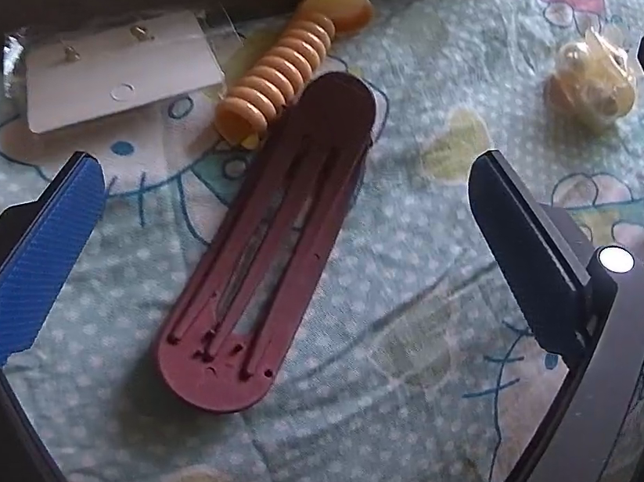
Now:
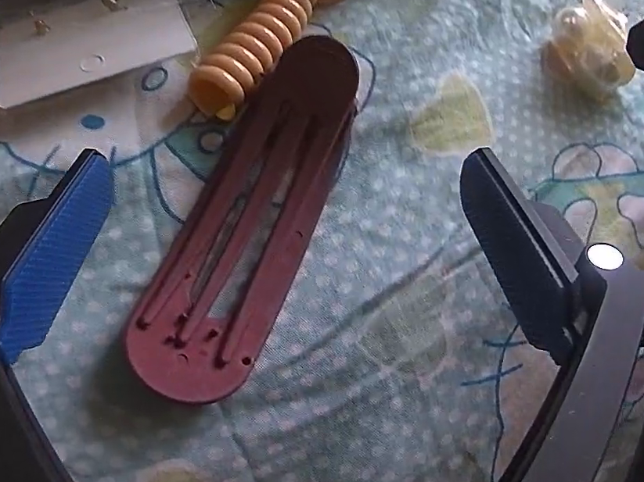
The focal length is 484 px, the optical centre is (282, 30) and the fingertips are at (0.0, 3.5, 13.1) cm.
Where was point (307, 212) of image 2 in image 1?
[324, 237]
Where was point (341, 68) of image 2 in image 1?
[358, 101]
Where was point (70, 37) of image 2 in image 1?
[98, 64]
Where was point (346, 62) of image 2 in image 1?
[363, 96]
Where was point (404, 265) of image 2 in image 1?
[413, 286]
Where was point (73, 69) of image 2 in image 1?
[103, 96]
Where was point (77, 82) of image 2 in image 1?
[108, 110]
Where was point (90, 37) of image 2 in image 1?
[119, 66]
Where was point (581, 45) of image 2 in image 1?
[583, 79]
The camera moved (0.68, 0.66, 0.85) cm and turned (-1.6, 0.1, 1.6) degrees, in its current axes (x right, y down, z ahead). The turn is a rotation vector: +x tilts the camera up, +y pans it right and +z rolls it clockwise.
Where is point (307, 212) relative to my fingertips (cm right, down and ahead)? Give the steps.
Same point in image 1: (324, 237)
Lens distortion: too large to triangulate
Depth by eye ≈ 12.6 cm
Right of the camera ≈ 0.7 cm
Down from the camera ≈ 5.0 cm
From the fingertips = (right, down, depth) − fingertips = (0.7, 5.0, 12.6) − (0.0, 3.5, 13.1) = (0.7, 1.5, -0.5) cm
Would closing now pinch that exact spot? maybe
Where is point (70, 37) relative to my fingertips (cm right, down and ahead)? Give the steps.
Same point in image 1: (98, 64)
Lens distortion: too large to triangulate
Depth by eye ≈ 14.1 cm
Right of the camera ≈ -6.7 cm
Down from the camera ≈ 0.2 cm
From the fingertips = (right, down, depth) − fingertips = (-6.7, 0.2, 14.1) − (0.0, 3.5, 13.1) = (-6.7, -3.3, 1.0) cm
Would closing now pinch that exact spot? no
